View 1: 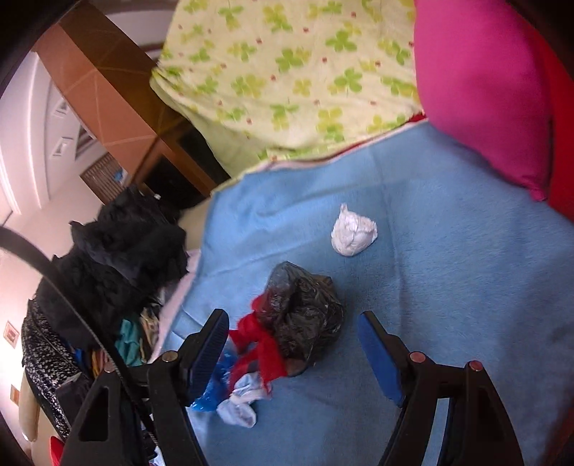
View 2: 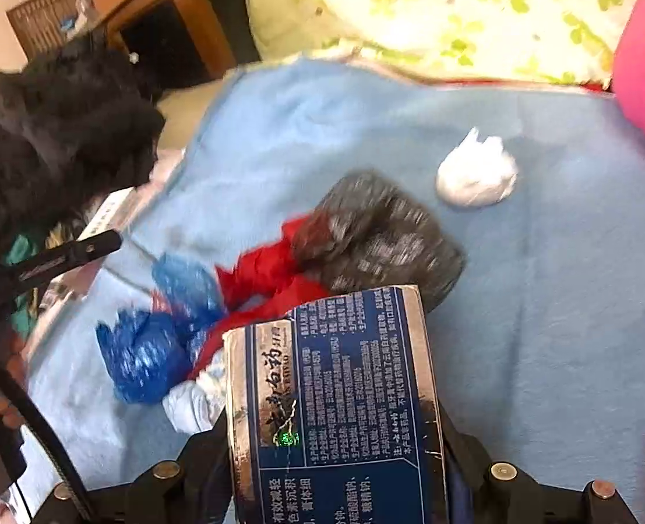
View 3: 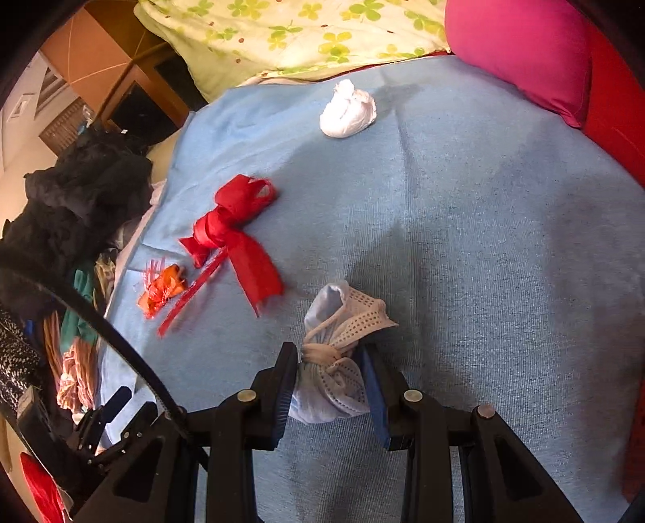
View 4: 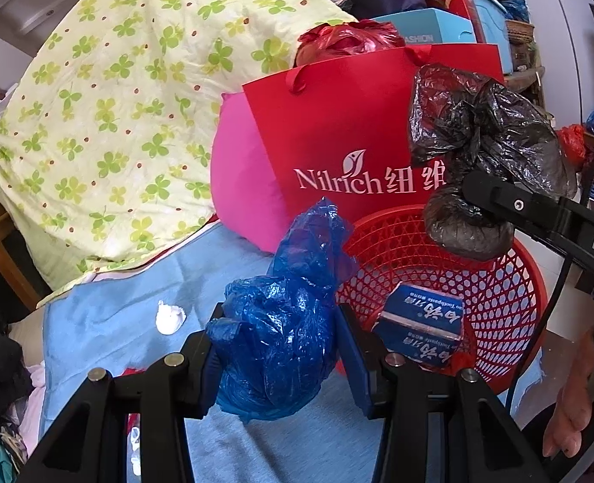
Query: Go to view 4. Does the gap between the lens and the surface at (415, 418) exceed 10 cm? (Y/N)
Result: N.
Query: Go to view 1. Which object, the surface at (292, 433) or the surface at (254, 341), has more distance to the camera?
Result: surface at (254, 341)
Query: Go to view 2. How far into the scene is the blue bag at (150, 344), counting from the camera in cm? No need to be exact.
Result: 21
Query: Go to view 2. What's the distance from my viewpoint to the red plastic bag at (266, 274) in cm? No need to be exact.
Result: 25
